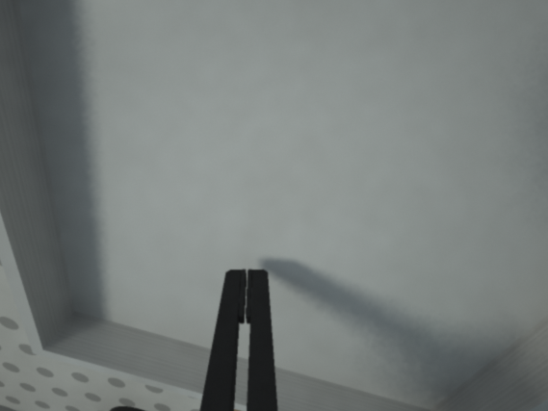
Camera-to-tray at [289, 171] range? -> 0.118 m
Please report how much more distance separates the camera from the surface at [77, 241] than from the surface at [454, 73]. -> 0.060 m
Please compare the surface at [412, 194] and the surface at [170, 24] and say which is nearer to the camera. -> the surface at [170, 24]
does the surface at [33, 3] sit further than 0.05 m away from the lens -> yes
From this vantage point, how far off is the surface at [458, 3]? -> 0.084 m
I need the actual distance from the surface at [500, 28] to the tray at [289, 171], not the on-screen one. -> 0.077 m
How far would I have to move to get from the surface at [454, 73] to the surface at [33, 3] in a straight line? -> 0.139 m
